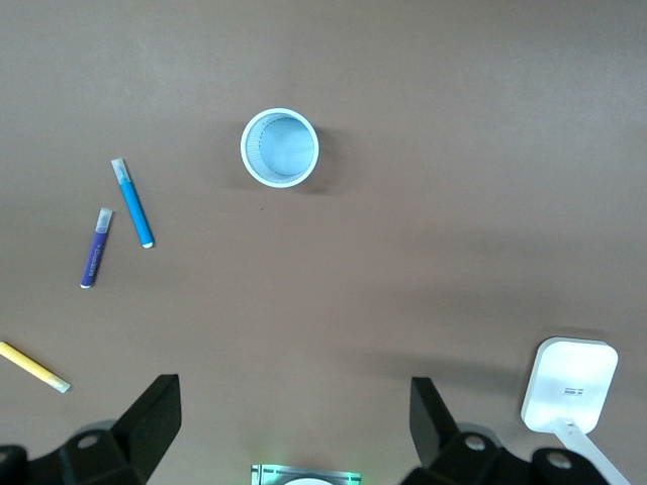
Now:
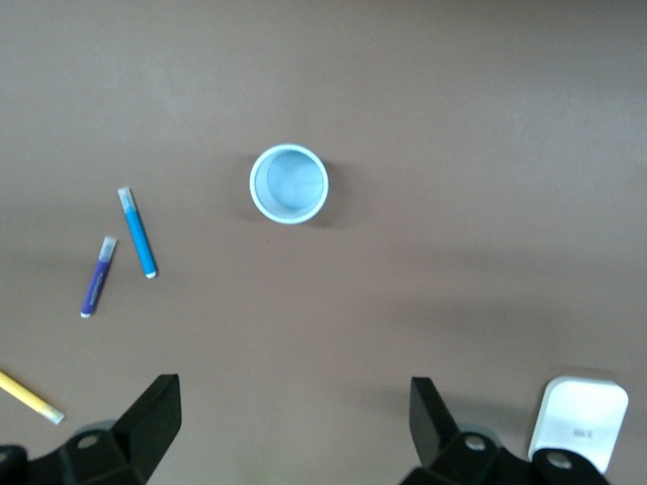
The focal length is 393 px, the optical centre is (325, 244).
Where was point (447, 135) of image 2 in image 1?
[438, 98]
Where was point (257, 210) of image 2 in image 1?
[250, 177]
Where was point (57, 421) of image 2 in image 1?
[63, 390]
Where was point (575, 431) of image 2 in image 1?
[566, 390]
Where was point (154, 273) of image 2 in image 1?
[150, 243]
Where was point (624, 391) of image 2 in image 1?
[614, 350]
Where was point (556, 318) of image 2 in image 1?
[548, 280]
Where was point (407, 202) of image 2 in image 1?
[399, 167]
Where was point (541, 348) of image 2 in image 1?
[533, 310]
